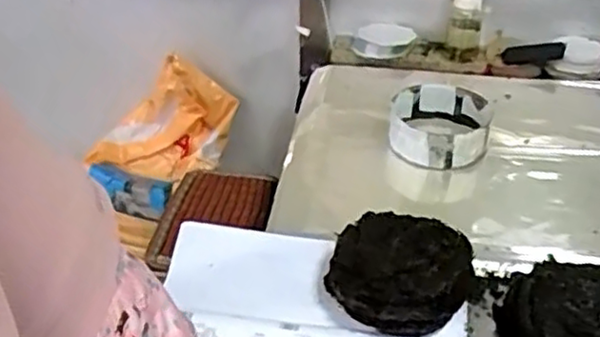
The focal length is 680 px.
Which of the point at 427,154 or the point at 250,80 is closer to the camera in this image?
the point at 427,154

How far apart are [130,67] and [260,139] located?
1.407ft

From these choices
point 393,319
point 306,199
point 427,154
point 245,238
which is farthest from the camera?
point 306,199

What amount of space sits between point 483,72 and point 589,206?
54.2cm

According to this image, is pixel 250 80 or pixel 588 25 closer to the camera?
pixel 588 25

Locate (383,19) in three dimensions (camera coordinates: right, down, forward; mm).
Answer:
(228, -407, 1845)

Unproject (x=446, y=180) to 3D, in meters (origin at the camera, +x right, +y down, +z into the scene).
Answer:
(0.296, 0.024, 1.369)

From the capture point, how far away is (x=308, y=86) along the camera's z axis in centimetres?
190.1

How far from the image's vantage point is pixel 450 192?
1366 millimetres

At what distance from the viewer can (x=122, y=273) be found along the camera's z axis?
0.325m

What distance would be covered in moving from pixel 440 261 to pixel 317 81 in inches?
37.90

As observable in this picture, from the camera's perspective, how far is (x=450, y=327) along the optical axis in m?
1.048

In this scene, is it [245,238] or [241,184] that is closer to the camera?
[245,238]

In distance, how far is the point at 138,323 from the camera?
1.061 feet

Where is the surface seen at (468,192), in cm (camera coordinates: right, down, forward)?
(33.5, 4.8, 134.9)

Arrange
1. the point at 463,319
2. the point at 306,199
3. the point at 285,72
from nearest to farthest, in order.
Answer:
the point at 463,319 < the point at 306,199 < the point at 285,72

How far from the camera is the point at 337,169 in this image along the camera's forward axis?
148.1cm

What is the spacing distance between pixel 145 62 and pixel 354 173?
82.1 cm

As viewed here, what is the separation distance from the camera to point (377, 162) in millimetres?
1428

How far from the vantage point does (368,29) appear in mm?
1902

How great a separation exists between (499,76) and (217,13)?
0.788 m

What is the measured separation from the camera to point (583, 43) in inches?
66.60

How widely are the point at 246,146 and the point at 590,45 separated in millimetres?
996
